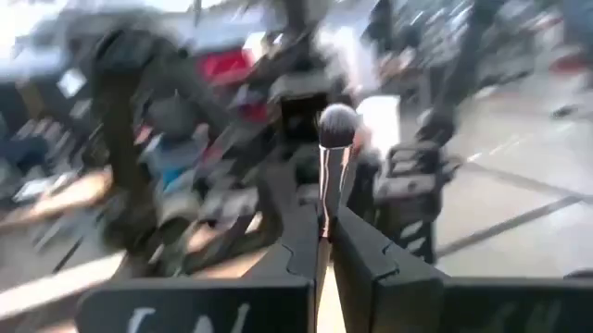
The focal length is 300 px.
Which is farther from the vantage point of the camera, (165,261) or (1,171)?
(1,171)

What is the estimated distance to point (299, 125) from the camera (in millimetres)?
228

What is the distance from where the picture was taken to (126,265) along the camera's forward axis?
509mm

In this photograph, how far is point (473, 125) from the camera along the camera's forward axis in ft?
11.859

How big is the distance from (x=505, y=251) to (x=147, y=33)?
1811 millimetres

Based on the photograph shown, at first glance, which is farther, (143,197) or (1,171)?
(1,171)

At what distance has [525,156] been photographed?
248.6 centimetres

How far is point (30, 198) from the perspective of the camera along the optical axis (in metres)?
1.596

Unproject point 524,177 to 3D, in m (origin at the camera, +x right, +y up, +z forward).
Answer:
(1.659, -0.057, 2.181)

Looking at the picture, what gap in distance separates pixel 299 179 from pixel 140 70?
0.259 metres

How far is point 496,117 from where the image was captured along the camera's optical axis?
370.7cm

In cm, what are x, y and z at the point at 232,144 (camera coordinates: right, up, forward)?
(-6.9, 2.5, 30.9)

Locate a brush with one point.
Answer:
(332, 153)

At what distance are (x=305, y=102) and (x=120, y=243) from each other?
427mm

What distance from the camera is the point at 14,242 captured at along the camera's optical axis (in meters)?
2.322

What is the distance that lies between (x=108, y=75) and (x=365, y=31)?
13.119ft

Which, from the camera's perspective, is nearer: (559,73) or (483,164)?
(483,164)

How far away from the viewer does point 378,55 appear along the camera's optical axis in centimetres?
383.4
